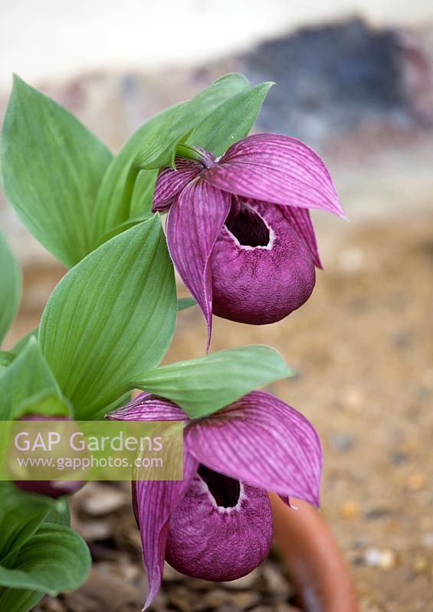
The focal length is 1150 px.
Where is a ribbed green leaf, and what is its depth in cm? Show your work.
Pixel: (111, 317)
Endpoints: (76, 417), (157, 215)
Size in pixels = √((157 − 76)² + (417 − 215)²) = 218 px
Physical size ≈ 8.2 cm
Depth = focal length × physical size / size in pixels = 1150 × 8.2 / 218 = 43.3 cm
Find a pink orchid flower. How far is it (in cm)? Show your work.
Pixel: (246, 225)
Endpoints: (240, 321), (254, 135)
Size in pixels = √((254 − 240)² + (321 − 135)²) = 187 px
Physical size ≈ 6.8 cm
Depth = focal length × physical size / size in pixels = 1150 × 6.8 / 187 = 41.8 cm
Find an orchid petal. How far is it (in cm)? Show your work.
Pixel: (197, 238)
Endpoints: (198, 180), (208, 346)
Size in pixels = √((208 − 198)² + (346 − 180)²) = 166 px
Physical size ≈ 6.0 cm
Depth = focal length × physical size / size in pixels = 1150 × 6.0 / 166 = 41.6 cm
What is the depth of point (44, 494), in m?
0.38
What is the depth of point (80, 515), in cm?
62.0
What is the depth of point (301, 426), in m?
0.40
